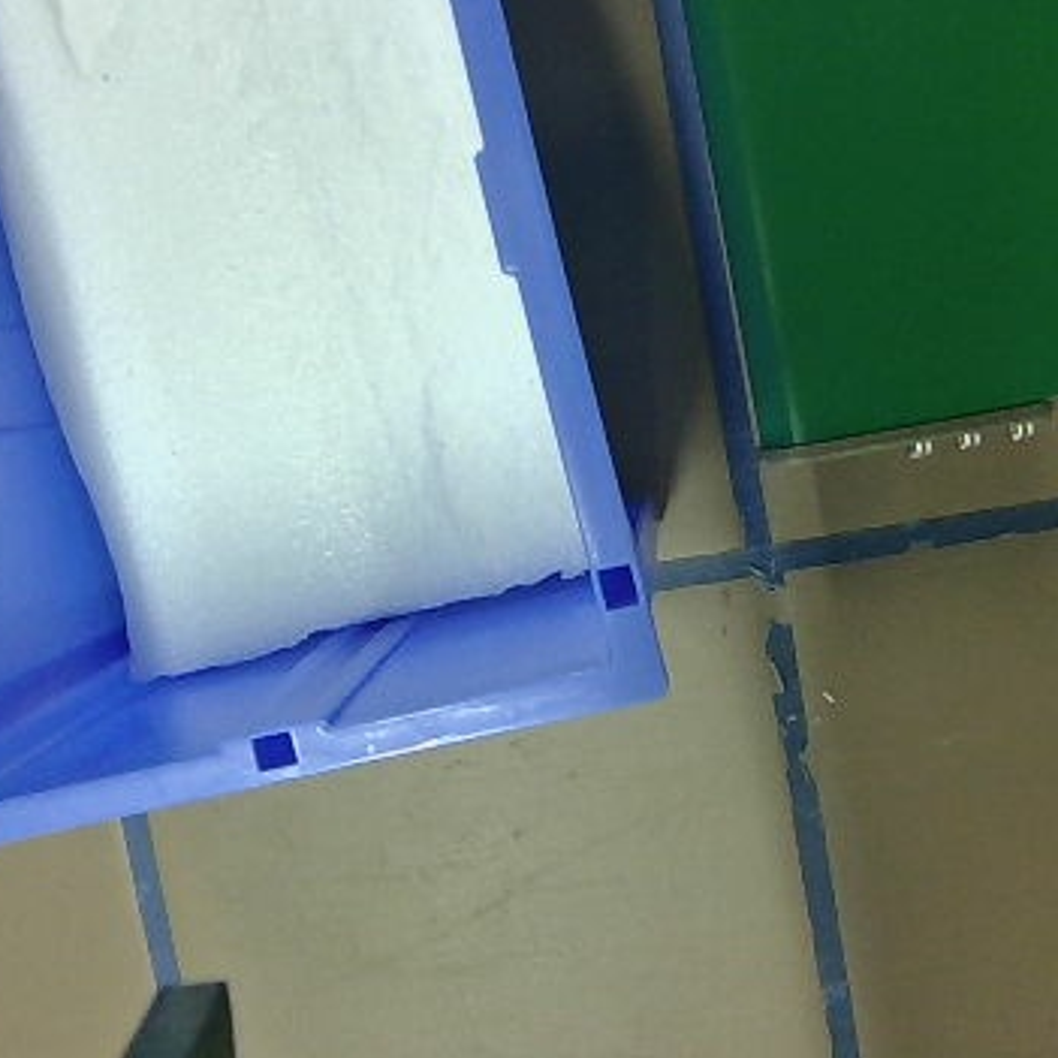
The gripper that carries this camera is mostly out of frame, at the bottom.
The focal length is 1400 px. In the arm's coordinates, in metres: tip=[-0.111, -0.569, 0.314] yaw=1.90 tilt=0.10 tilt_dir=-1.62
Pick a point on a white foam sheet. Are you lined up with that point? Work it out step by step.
White foam sheet: pixel (203, 13)
Where the gripper would land: (666, 687)
Gap right in the picture ≈ -0.143 m
Gap up in the picture ≈ 0.194 m
Picture right, in the arm's axes = (cos(yaw), sin(yaw)) = (cos(1.90), sin(1.90)) = (-0.323, 0.946)
Picture up, in the arm's axes = (-sin(yaw), cos(yaw)) = (-0.946, -0.323)
Move = gap right × picture right + gap up × picture up = -0.143 × (-0.323, 0.946) + 0.194 × (-0.946, -0.323) = (-0.137, -0.198) m
New position = tip + move = (-0.111, -0.569) + (-0.137, -0.198) = (-0.248, -0.767) m
Length of the move = √((-0.137)² + (-0.198)²) = 0.241 m
Lined up (within 0.02 m)? 0.241 ≥ 0.02, so no
